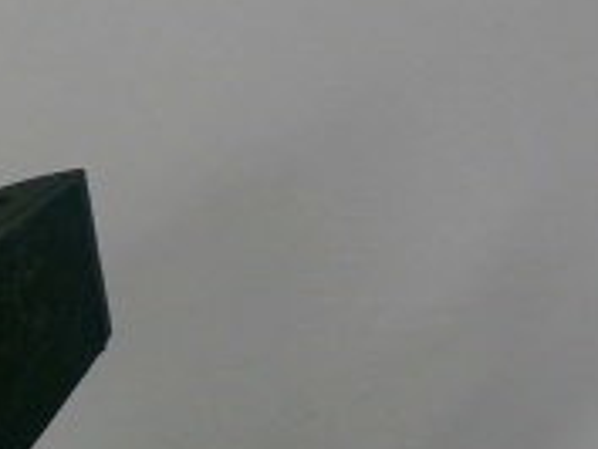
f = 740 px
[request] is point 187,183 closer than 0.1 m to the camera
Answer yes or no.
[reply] No
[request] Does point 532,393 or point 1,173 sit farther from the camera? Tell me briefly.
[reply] Point 1,173, it's more distant.
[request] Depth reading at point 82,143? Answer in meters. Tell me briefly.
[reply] About 0.245 m from the camera.
